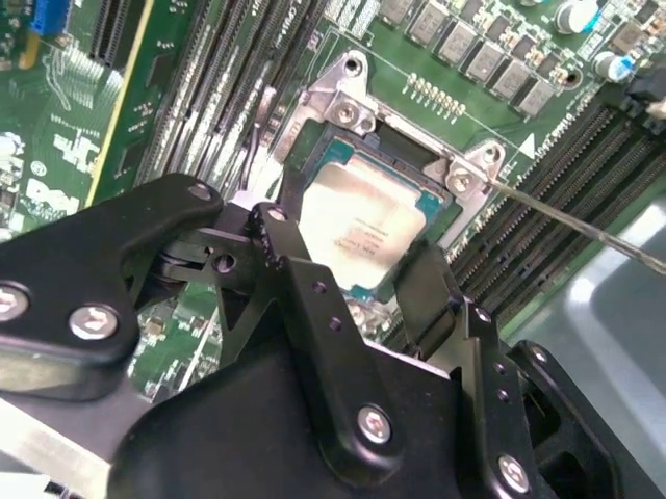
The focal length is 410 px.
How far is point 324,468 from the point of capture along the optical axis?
0.060 metres

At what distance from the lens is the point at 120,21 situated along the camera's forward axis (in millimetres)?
118

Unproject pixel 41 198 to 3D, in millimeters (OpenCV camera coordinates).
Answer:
(-113, -19, 158)

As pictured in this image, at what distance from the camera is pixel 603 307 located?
0.155m

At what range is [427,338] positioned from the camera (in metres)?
0.122

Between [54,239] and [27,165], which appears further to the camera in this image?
[27,165]

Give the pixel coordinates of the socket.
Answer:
[349,108]

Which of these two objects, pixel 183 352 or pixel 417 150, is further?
pixel 183 352

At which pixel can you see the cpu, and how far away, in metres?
(359, 213), 0.148 metres

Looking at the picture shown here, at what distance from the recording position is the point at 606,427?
0.315ft

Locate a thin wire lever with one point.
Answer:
[583,224]

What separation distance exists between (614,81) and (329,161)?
92 mm

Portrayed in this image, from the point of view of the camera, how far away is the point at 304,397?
6.9 centimetres

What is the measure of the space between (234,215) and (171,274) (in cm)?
2.4

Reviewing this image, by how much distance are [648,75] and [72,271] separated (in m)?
0.153

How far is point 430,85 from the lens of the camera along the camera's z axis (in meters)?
0.133

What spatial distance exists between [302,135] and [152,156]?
0.054 m

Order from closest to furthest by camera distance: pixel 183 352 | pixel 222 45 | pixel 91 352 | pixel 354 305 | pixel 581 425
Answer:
pixel 91 352, pixel 581 425, pixel 222 45, pixel 354 305, pixel 183 352

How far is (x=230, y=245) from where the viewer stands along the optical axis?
106 mm

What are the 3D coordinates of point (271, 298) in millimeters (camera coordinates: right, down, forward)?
(-13, 11, 91)
